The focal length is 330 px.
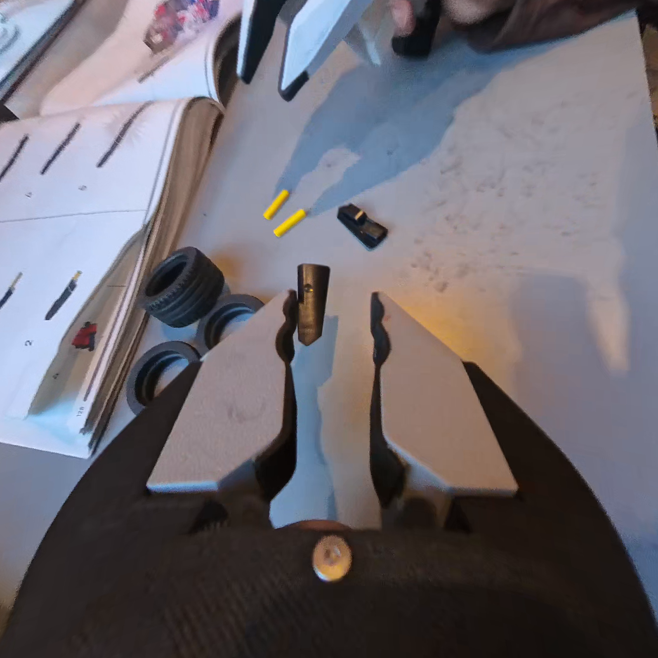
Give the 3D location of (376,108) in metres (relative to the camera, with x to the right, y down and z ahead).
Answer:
(0.035, -0.159, 0.237)

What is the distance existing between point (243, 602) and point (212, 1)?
506 mm

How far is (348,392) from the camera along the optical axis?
16.4 cm

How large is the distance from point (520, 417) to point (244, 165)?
24.5 centimetres

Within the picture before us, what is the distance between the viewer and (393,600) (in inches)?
1.80

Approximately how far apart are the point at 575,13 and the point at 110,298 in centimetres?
35.0

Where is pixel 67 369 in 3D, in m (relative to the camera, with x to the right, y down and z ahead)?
(-0.146, 0.023, 0.189)

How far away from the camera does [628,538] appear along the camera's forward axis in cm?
12.0

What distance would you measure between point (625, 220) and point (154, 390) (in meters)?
0.264

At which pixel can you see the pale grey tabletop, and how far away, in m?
(518, 195), 0.184 m

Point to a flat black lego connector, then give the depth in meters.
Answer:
(361, 226), 0.196 meters

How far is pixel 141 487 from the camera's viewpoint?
0.210 feet

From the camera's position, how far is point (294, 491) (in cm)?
15.2

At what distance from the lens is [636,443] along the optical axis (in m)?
0.130

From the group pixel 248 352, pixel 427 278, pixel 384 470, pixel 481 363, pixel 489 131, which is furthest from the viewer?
pixel 489 131

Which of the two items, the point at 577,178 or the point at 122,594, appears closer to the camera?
the point at 122,594

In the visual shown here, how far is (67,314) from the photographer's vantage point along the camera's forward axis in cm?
20.5

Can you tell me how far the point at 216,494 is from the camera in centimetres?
6.3
